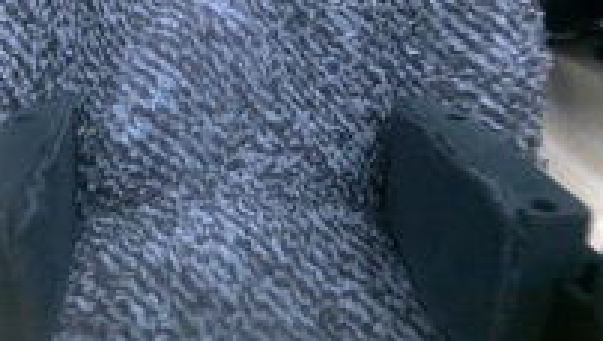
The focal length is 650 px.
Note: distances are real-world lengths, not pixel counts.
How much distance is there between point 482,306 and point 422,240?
14mm

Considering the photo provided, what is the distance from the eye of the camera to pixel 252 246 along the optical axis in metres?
0.092

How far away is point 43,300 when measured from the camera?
0.073m

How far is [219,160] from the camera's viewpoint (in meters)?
0.097

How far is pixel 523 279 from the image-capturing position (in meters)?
0.075

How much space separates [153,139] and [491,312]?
0.049 m

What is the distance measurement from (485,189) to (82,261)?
52 mm

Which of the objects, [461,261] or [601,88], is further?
[601,88]

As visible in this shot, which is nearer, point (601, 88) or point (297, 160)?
point (297, 160)

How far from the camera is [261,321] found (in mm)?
89

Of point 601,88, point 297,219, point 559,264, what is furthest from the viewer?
point 601,88

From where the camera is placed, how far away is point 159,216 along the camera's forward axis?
0.303ft

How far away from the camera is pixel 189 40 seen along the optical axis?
101 millimetres

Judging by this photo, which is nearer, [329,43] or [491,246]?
[491,246]

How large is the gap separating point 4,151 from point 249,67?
4.0cm

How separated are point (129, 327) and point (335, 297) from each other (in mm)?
28

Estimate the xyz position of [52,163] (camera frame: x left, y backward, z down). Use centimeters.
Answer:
(3.1, -7.7, -0.1)

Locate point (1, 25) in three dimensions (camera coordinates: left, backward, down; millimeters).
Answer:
(46, -91, -22)

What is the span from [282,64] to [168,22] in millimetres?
20

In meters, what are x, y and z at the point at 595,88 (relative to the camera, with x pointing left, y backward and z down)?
(-0.056, -0.139, -0.017)

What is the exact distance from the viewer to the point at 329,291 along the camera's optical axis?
0.304 ft

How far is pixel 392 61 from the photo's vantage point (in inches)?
4.21

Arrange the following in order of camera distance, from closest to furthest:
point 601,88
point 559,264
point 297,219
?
point 559,264
point 297,219
point 601,88
